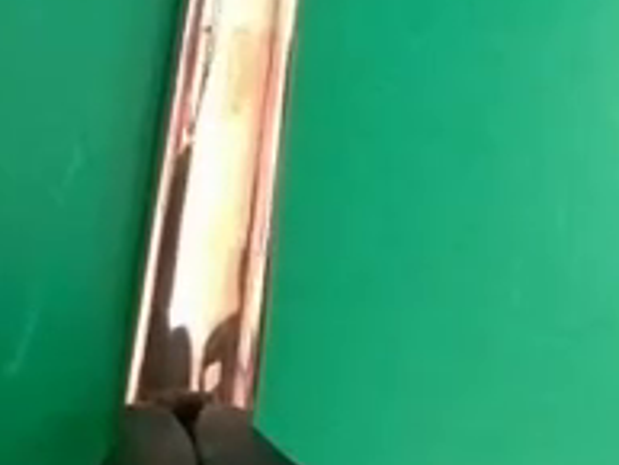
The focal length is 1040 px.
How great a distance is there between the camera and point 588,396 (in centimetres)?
11.2

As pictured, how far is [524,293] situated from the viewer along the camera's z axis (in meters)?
0.106

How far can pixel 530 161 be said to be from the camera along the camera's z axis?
4.15 inches

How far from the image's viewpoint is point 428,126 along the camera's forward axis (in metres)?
0.101

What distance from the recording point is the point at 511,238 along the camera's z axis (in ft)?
0.344

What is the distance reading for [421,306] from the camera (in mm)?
102

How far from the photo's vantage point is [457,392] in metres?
0.104

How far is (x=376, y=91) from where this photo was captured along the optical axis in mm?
99

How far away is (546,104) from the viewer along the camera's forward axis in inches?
4.18
